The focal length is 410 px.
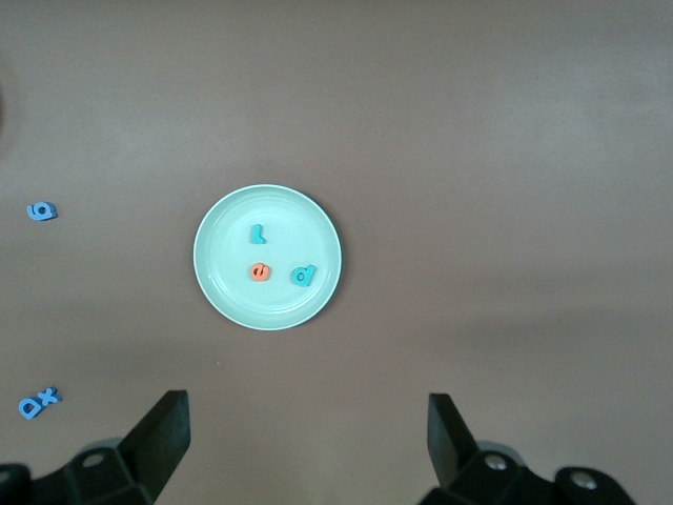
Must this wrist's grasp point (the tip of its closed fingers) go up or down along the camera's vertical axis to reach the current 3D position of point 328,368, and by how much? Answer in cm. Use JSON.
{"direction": "down", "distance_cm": 10.8}

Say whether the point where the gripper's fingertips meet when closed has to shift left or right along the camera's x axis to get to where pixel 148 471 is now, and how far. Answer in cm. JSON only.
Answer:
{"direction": "left", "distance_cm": 4.5}

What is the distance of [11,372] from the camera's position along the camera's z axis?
1.997 ft

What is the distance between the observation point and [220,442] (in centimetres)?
61.8

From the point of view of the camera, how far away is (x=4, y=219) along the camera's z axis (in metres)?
0.572

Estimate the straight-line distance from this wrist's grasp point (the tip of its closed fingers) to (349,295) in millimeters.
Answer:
414

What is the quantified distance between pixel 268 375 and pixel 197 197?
0.903ft

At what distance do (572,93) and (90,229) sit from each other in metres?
0.682

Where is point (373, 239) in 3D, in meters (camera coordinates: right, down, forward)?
(0.048, -0.020, 0.564)

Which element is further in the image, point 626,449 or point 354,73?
point 626,449

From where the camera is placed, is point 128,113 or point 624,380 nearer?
point 128,113

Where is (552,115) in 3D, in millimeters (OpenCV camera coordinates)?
(282, -184, 533)

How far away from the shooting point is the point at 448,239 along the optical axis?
562mm

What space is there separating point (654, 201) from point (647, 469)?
0.400m

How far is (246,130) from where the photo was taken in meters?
0.546

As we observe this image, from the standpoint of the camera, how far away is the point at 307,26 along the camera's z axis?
52.4cm

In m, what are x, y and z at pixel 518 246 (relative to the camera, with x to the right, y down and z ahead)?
(0.249, -0.010, 0.561)

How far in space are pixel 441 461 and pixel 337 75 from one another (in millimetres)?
505

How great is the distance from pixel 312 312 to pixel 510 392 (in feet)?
1.031

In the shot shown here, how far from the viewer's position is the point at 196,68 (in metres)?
0.535

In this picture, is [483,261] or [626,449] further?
[626,449]

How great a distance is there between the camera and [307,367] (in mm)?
595

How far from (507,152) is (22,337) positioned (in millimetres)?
745

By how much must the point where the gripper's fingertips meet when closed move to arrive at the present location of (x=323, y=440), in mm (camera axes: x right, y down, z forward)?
(-13, 221, 449)

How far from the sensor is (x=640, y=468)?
0.606 m
